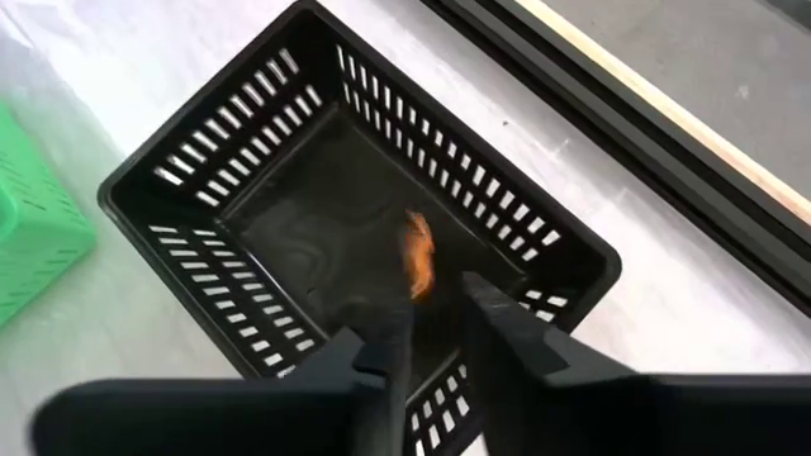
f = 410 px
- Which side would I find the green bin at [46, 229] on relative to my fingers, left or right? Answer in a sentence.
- The green bin at [46, 229] lies to the gripper's left.
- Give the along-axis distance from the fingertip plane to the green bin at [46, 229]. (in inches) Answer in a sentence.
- Ignoring sideways offset, the green bin at [46, 229] is ahead of the fingertips along the gripper's pointing direction by 2.5 inches.
